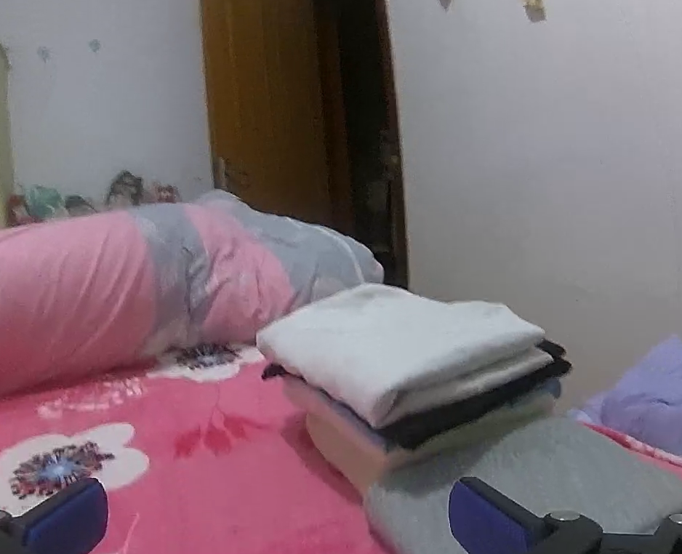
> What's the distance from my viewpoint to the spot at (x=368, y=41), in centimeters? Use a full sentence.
Looking through the camera, the spot at (x=368, y=41) is about 237.0 centimeters away.
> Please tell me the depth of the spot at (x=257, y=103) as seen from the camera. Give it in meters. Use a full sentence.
Seen from the camera, the spot at (x=257, y=103) lies at a depth of 2.463 meters.
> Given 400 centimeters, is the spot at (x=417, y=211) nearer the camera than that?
Yes.
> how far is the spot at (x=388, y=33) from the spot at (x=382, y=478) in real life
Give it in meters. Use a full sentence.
The vector from the spot at (x=382, y=478) to the spot at (x=388, y=33) has a length of 2.022 meters.
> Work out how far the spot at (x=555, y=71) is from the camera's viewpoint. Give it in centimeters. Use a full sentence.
Seen from the camera, the spot at (x=555, y=71) lies at a depth of 139.3 centimeters.
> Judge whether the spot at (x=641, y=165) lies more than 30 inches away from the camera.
Yes.
